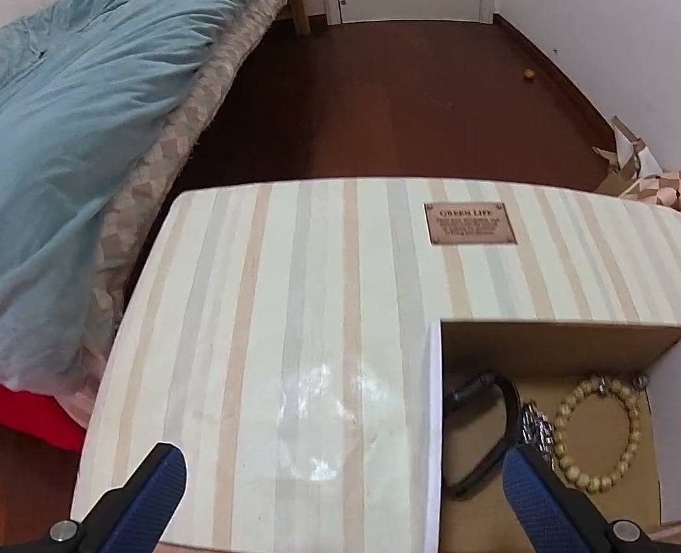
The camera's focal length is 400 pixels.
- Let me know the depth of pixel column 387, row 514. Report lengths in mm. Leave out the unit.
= 202
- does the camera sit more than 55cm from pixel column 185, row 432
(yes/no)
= No.
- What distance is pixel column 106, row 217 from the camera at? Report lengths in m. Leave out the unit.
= 0.390
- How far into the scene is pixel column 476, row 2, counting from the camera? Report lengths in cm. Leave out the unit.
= 179.2
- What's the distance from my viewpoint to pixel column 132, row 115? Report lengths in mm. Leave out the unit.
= 390
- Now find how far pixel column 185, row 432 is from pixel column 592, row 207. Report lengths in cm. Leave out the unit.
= 40.7
